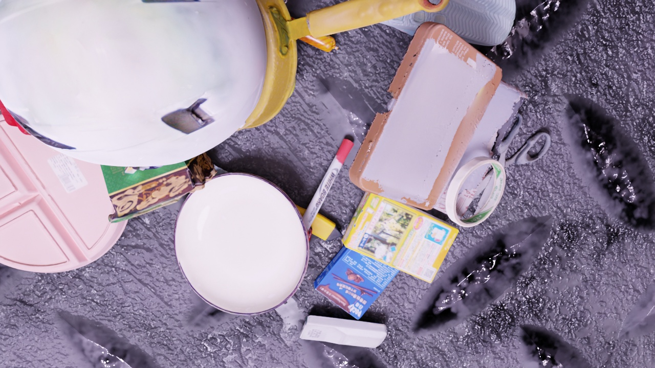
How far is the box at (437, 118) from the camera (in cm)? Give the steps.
Edge pixels: (459, 35), (369, 192)
Real span across the line of sight ≈ 21.4 cm
Span in the image = √((459 - 369)² + (192 - 35)²) = 181 px
Focal length ≈ 470 px
Depth = focal length × real span / span in the image = 470 × 21.4 / 181 = 55.6 cm
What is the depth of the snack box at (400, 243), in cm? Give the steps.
Edge pixels: (353, 214), (446, 254)
Real span across the line of sight ≈ 14.0 cm
Span in the image = √((446 - 353)² + (254 - 214)²) = 101 px
Depth = focal length × real span / span in the image = 470 × 14.0 / 101 = 65.1 cm
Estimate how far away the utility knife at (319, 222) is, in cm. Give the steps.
Edge pixels: (215, 165), (334, 239)
Real span across the line of sight ≈ 19.4 cm
Span in the image = √((334 - 215)² + (239 - 165)²) = 140 px
Depth = focal length × real span / span in the image = 470 × 19.4 / 140 = 65.1 cm
